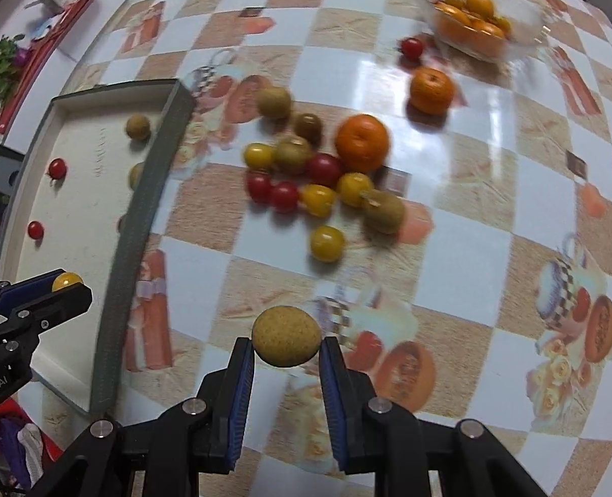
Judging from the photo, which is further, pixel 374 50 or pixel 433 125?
pixel 374 50

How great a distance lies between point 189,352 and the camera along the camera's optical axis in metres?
0.207

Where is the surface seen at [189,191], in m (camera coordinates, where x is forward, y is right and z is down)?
(0.230, -0.091, -0.046)

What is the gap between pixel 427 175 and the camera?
20.1 cm

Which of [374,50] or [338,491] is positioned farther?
[374,50]

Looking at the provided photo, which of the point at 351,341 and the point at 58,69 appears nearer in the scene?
the point at 351,341

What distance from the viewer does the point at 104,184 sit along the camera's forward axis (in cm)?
24.2

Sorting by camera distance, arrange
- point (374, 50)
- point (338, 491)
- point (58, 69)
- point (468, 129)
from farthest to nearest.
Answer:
point (58, 69) → point (374, 50) → point (468, 129) → point (338, 491)

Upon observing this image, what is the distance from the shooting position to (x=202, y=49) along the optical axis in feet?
0.860

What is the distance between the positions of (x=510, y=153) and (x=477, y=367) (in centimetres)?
15.8

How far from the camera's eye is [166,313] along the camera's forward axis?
215 millimetres

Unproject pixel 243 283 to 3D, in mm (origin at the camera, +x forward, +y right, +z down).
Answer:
(209, -43, 24)

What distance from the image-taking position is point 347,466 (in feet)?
0.195

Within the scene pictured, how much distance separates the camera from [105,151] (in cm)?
25.0

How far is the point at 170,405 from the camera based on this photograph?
20.2 centimetres

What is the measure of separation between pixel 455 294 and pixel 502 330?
0.146 feet

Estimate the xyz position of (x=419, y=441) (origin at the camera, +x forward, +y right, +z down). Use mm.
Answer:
(58, 27, 43)

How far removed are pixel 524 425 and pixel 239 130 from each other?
314mm

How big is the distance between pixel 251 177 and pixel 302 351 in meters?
0.132

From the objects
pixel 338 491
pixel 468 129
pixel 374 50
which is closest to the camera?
pixel 338 491

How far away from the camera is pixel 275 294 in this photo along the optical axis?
8.04 inches

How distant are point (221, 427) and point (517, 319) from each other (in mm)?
198

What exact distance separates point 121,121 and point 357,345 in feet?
0.969
